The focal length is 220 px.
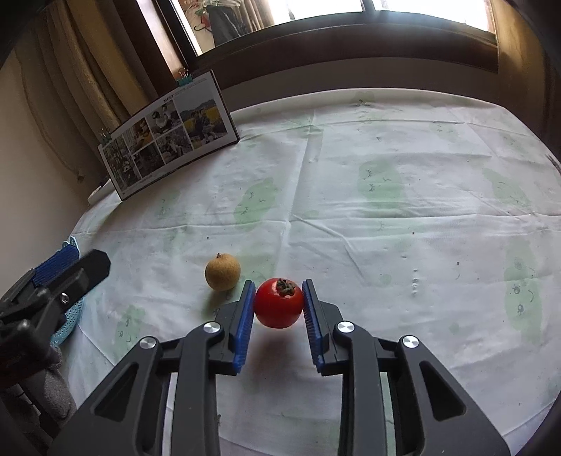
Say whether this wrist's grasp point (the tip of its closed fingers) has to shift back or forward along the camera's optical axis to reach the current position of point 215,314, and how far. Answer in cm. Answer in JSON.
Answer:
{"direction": "forward", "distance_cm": 2.0}

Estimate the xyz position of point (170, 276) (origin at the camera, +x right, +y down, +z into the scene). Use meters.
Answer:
(-0.103, 0.043, 0.187)

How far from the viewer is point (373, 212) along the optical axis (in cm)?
16.3

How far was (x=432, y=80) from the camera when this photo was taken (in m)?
0.403

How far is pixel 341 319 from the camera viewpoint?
0.084 m

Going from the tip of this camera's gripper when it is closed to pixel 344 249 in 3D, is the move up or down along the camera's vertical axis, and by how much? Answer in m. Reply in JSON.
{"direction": "up", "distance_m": 0.024}

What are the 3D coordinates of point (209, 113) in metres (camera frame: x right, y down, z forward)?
(-0.116, -0.201, 0.314)

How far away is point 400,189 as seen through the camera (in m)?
0.168

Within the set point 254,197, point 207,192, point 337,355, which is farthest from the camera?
point 207,192

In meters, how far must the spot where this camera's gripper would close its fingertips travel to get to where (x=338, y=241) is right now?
0.059

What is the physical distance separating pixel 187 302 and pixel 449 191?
250mm

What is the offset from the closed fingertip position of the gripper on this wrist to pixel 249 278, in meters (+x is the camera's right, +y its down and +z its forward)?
(-0.023, -0.001, 0.032)

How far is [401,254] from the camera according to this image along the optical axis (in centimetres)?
13.2

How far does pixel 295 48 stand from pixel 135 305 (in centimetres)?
71.5

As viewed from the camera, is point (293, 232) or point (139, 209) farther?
point (139, 209)

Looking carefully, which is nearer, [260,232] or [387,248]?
[387,248]

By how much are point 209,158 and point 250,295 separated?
0.962 ft

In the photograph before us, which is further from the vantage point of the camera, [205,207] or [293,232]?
[205,207]

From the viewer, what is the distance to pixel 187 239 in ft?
0.704

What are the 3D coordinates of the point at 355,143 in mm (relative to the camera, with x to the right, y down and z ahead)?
(92, -105, 233)

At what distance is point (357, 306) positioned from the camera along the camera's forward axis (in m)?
0.121

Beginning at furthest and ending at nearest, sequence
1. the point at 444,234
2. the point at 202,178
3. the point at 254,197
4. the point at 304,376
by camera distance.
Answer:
1. the point at 202,178
2. the point at 254,197
3. the point at 444,234
4. the point at 304,376

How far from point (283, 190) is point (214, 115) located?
21.8 centimetres

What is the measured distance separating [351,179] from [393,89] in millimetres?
262

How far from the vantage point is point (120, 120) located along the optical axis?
0.596m

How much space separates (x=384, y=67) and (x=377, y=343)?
69.6 centimetres

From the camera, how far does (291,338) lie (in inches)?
4.78
